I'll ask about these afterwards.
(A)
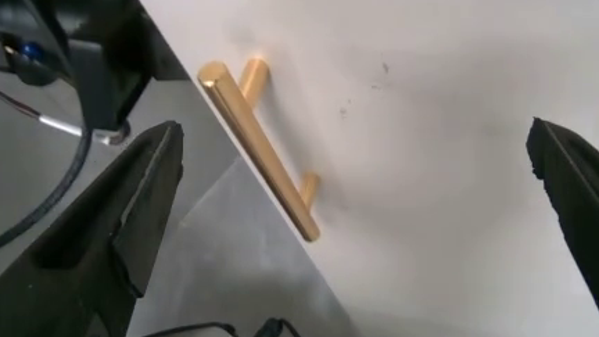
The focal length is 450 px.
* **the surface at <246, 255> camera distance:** 35.9 in
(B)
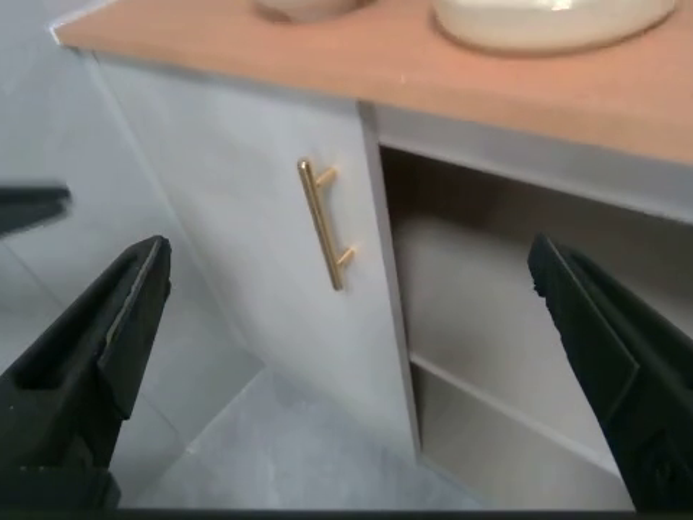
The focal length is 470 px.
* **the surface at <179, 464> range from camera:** 37.1 in
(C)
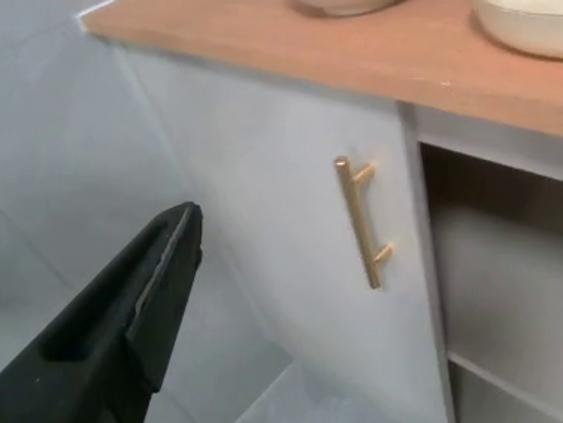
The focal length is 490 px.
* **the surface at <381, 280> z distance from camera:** 19.5 in
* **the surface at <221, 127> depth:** 21.2 in
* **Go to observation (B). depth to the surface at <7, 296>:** 23.4 in
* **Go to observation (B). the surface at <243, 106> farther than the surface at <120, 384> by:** 12.8 in
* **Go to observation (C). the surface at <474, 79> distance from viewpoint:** 10.1 in
